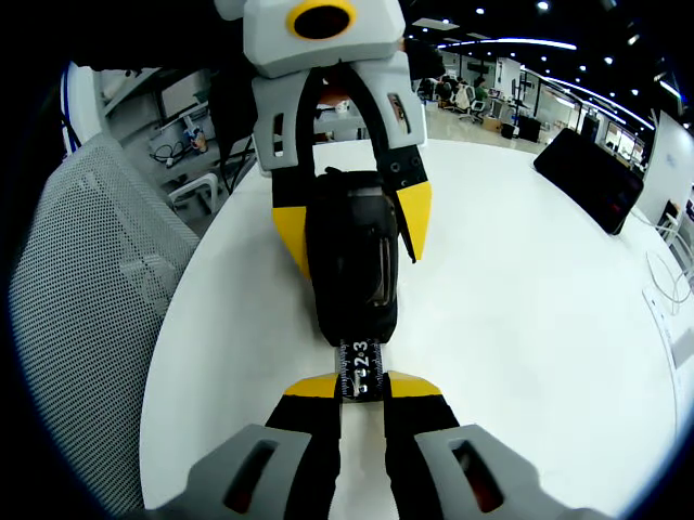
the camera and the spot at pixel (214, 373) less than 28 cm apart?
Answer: yes
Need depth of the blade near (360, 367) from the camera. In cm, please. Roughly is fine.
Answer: 12 cm
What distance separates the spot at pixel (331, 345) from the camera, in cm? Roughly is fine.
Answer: 13 cm
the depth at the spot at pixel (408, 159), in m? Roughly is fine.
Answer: 0.11 m
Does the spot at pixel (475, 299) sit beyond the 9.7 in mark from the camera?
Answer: no
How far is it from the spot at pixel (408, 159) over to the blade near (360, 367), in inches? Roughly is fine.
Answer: 5 in
